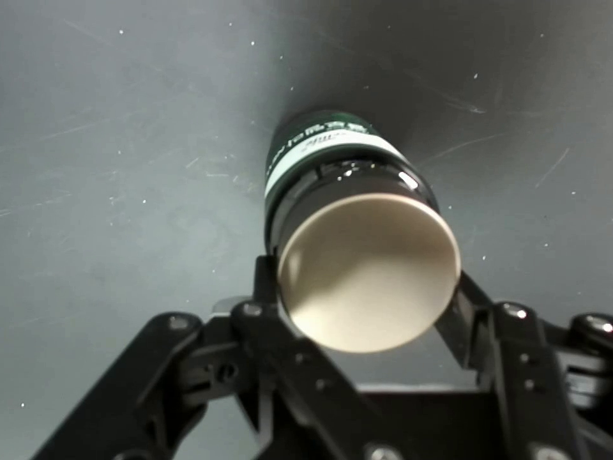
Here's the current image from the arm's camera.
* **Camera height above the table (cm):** 24.9
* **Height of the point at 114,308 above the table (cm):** 0.0
